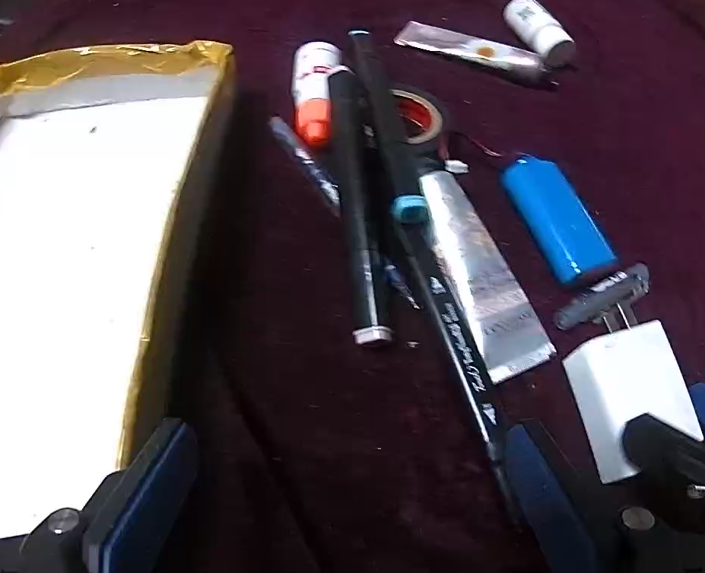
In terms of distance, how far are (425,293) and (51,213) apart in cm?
18.8

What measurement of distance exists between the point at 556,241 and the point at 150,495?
0.184m

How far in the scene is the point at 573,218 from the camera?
0.653ft

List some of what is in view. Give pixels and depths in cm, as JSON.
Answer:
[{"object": "long black marker", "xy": [440, 304], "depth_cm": 17.7}, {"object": "foam box", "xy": [15, 268], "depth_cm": 18.3}, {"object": "silver tube", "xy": [483, 268], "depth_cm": 18.6}]

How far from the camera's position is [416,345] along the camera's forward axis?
18.2 cm

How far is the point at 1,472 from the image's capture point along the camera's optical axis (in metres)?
0.133

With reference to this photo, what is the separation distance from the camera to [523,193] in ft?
0.687

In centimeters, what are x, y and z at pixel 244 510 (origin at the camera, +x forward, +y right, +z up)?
(14.5, -3.7, -7.7)

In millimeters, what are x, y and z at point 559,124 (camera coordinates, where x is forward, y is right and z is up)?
(263, 131, 103)

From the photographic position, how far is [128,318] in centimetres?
17.4

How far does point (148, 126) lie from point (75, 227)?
74mm

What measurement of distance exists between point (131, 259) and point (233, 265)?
47mm

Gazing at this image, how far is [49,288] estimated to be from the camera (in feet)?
0.585

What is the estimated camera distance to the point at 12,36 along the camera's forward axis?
292 mm

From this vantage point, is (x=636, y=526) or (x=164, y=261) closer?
(x=636, y=526)

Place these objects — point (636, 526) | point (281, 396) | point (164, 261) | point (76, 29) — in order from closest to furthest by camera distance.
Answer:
1. point (636, 526)
2. point (164, 261)
3. point (281, 396)
4. point (76, 29)

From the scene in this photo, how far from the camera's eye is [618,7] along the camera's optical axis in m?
0.388

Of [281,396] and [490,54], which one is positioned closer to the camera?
[281,396]
